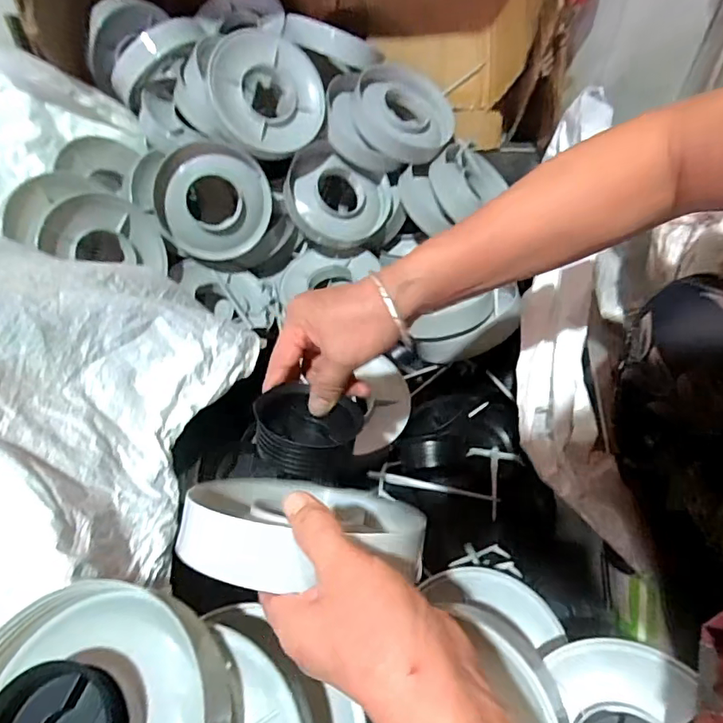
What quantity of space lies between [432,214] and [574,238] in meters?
0.429

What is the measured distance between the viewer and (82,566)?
0.347m

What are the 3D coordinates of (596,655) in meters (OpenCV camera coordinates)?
(0.174, 0.218, 0.376)

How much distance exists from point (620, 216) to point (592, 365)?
26.4cm

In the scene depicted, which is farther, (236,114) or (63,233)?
(236,114)

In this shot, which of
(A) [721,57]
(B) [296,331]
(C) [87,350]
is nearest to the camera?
(B) [296,331]

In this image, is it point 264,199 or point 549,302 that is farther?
point 264,199

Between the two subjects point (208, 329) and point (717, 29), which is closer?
point (208, 329)

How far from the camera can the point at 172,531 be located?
0.435 meters

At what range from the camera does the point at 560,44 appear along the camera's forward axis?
2.243 feet

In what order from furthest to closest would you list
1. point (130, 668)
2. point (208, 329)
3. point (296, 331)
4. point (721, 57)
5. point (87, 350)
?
point (721, 57) > point (208, 329) > point (87, 350) > point (296, 331) > point (130, 668)

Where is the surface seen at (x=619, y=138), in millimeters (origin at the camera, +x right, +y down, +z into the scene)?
(166, -143, 326)

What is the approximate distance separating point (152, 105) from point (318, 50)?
0.250m

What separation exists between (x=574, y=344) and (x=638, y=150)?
0.790 ft

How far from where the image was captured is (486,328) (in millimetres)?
620

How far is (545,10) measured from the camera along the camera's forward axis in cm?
60.9

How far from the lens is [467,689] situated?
0.200m

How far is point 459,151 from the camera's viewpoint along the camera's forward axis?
2.579ft

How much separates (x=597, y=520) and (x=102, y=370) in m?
0.466

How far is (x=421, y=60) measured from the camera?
867mm

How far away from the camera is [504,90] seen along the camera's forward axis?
765 mm

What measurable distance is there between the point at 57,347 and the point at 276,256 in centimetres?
40.2

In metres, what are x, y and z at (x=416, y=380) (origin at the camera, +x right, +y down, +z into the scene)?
(0.071, 0.024, 0.664)
